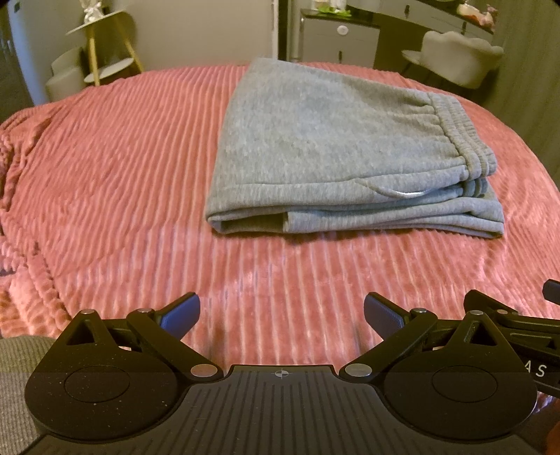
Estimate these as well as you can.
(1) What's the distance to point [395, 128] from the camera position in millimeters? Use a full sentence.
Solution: From the lens, point [395, 128] is about 293 mm away.
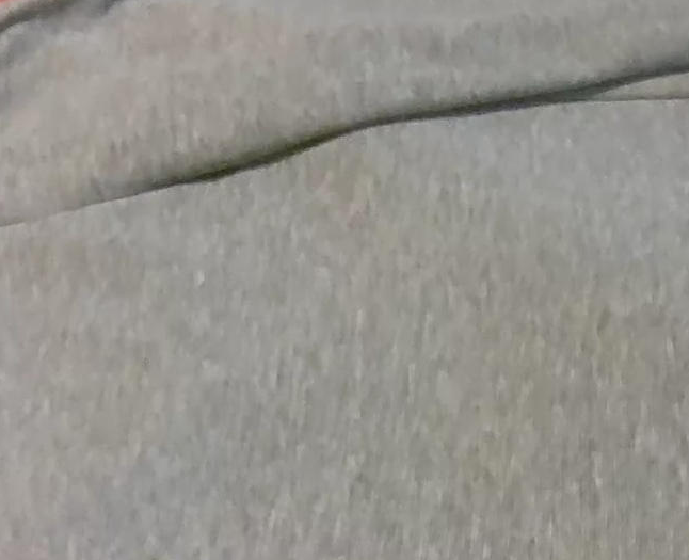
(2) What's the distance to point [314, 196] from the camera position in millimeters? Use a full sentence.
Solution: From the lens, point [314, 196] is about 304 mm away.
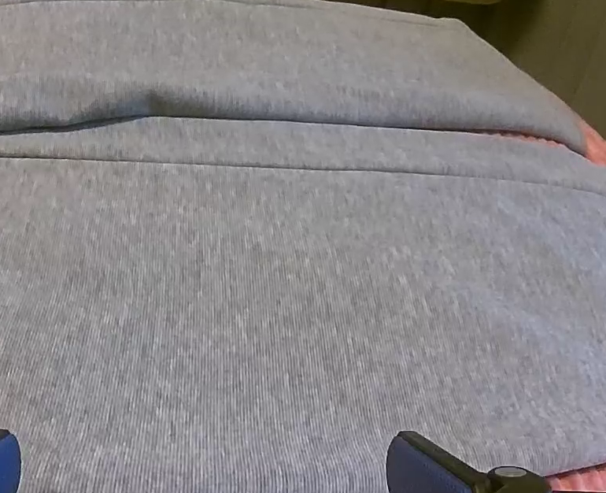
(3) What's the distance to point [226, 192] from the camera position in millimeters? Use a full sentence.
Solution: From the lens, point [226, 192] is about 301 mm away.
